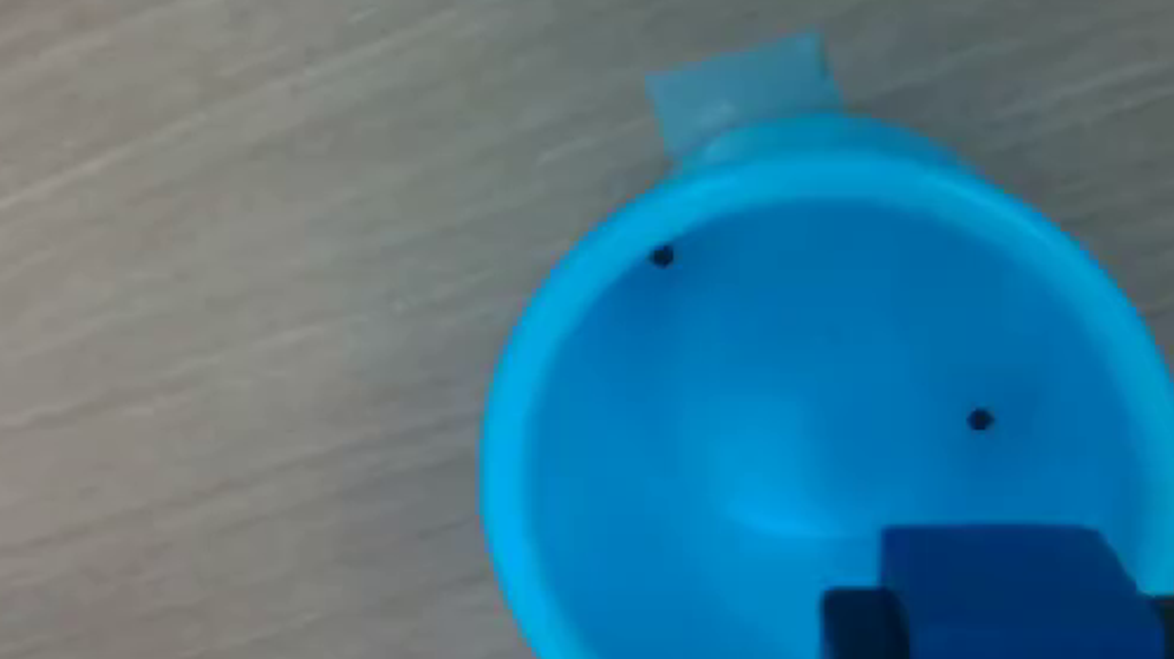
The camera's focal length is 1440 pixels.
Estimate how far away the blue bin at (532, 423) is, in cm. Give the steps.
True size ~ 9.7 cm
Edge pixels: (491, 541), (1119, 293)
Size in the image = sqrt((1119 - 491)**2 + (541 - 293)**2) = 675 px
Depth = focal length * true size / size in the image = 1440 * 9.7 / 675 = 20.7 cm
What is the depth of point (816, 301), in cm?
27.0
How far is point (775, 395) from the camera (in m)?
0.275
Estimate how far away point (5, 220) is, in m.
0.281
